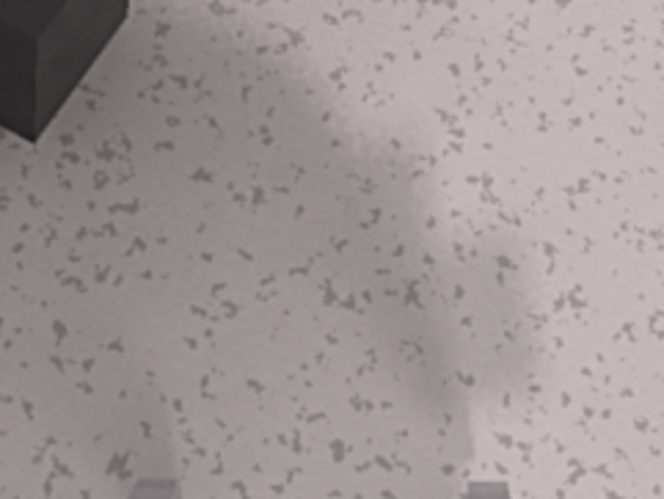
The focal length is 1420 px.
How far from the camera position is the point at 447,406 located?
0.160 metres

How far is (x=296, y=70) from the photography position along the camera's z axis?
0.570ft

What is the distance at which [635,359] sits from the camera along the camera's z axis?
16.7 centimetres

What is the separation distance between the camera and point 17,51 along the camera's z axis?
14.7 centimetres

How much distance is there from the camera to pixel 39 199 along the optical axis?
16.1cm

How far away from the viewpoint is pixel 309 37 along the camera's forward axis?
0.176 meters

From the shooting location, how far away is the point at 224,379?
156 mm
